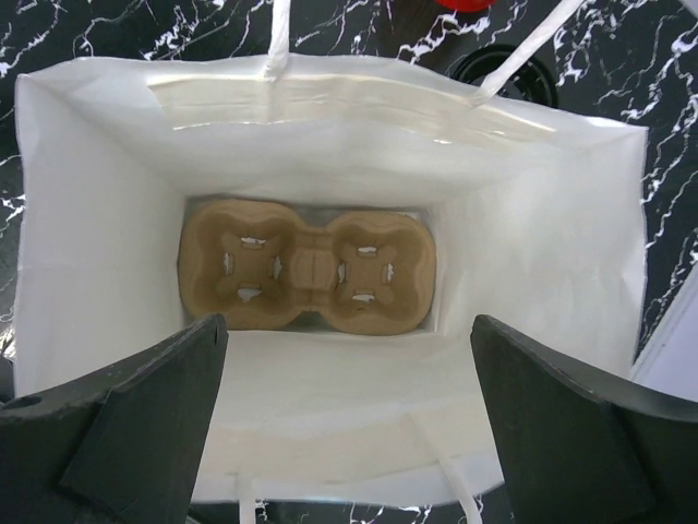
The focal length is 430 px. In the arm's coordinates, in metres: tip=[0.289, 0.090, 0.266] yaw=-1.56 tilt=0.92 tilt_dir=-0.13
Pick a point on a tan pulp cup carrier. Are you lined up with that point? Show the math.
Tan pulp cup carrier: pixel (255, 266)
Going straight down, the gripper lands at: (306, 299)
Gap right in the image ≈ -0.044 m
Gap up in the image ≈ 0.028 m
Image right, in the arm's axes = (cos(yaw), sin(yaw)) = (cos(-1.56), sin(-1.56)) = (0.011, -1.000)
Image up, in the arm's axes = (-sin(yaw), cos(yaw)) = (1.000, 0.011)
Move = gap right * image right + gap up * image up = -0.044 * (0.011, -1.000) + 0.028 * (1.000, 0.011) = (0.028, 0.044) m
Target = tip + move = (0.289, 0.090) + (0.028, 0.044) = (0.317, 0.134) m
Distance to move = sqrt(0.028^2 + 0.044^2) = 0.052 m
Lined up (within 0.02 m)? 0.052 >= 0.02, so no
